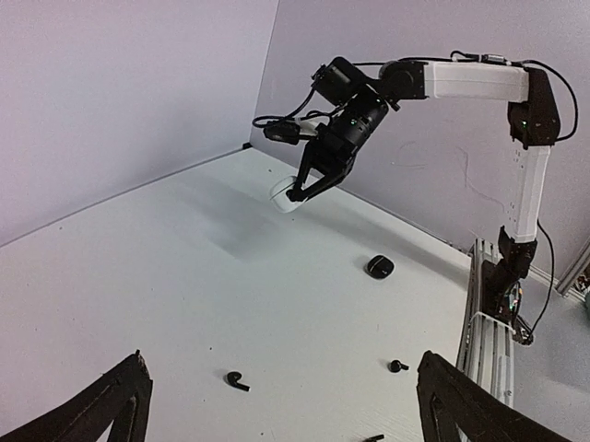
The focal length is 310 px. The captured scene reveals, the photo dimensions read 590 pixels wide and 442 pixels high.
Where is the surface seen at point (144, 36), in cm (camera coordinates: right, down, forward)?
(-26.9, -34.1, 48.7)

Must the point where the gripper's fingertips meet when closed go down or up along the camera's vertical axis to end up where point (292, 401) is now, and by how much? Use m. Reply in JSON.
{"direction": "down", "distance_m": 0.170}

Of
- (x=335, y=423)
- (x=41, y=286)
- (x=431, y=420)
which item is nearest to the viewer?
(x=431, y=420)

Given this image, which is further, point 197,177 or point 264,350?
point 197,177

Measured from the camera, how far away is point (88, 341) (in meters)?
0.323

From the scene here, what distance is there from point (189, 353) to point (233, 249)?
0.728 ft

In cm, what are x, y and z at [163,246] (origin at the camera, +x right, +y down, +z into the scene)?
(-20.9, 5.2, 50.6)

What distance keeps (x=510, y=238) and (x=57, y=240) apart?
32.57 inches

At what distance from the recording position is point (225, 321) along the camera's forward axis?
412 millimetres

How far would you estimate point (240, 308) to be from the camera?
1.439ft

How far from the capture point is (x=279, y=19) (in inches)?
30.46

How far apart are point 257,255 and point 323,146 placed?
227 millimetres

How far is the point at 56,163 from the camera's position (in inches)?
18.08

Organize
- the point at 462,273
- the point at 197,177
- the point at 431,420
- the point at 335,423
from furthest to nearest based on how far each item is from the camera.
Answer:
the point at 197,177 > the point at 462,273 > the point at 335,423 > the point at 431,420

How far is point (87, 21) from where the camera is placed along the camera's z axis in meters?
0.373

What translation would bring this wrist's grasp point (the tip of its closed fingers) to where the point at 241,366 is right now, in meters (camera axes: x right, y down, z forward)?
(-0.056, 0.135, 0.265)

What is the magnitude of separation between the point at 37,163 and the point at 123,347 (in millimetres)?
357

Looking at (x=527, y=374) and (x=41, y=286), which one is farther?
(x=527, y=374)

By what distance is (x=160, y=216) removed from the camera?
572mm

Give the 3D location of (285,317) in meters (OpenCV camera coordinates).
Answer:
(-0.001, 0.148, 0.442)

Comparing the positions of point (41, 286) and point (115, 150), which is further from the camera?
point (115, 150)

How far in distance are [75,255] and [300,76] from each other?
2.331ft

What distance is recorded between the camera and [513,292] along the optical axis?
0.525m

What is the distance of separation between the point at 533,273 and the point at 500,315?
0.298m

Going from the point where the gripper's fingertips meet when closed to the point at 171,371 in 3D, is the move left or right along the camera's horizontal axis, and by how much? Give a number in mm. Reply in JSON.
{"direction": "left", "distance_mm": 138}

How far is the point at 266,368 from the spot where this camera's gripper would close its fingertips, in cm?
30.6

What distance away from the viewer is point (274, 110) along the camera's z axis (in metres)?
0.903
